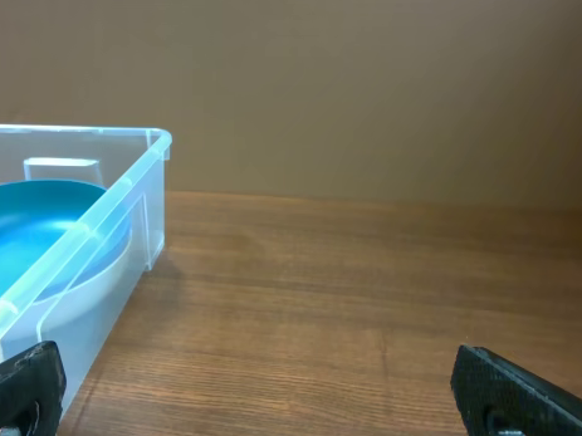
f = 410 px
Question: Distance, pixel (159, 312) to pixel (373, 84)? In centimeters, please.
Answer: Around 39.5 cm.

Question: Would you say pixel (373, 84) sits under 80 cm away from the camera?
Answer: yes

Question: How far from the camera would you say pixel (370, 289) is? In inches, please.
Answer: The depth is 17.0 in.

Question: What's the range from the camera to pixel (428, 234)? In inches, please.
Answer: It's 21.4 in away.

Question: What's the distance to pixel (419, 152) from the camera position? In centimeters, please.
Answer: Somewhere near 59.4 cm.

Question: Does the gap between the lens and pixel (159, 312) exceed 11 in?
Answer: yes

